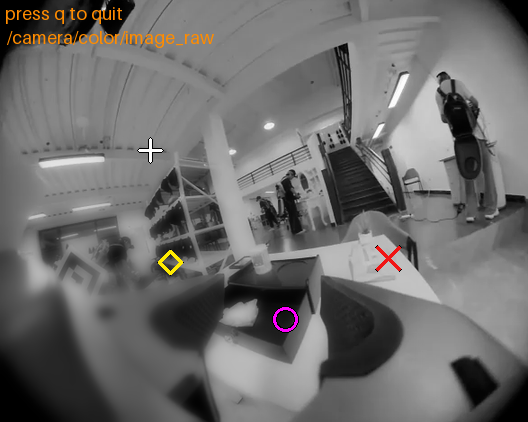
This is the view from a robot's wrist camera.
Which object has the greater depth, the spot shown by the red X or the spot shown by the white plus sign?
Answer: The spot shown by the white plus sign sits farther back.
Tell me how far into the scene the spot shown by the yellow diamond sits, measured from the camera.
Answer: Looks like 221 centimeters.
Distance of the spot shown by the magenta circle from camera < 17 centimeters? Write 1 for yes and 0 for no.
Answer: 0
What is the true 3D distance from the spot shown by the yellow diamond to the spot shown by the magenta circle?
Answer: That's roughly 279 centimeters.
